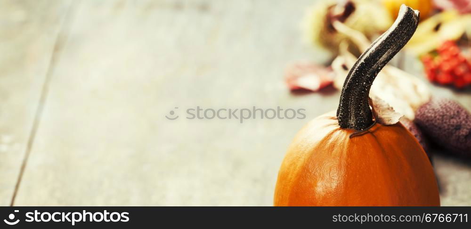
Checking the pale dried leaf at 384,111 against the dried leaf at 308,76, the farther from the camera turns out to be the dried leaf.
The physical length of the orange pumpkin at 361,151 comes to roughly 16 cm.
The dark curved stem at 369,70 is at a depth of 55 cm.
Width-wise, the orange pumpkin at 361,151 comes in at 10 cm.
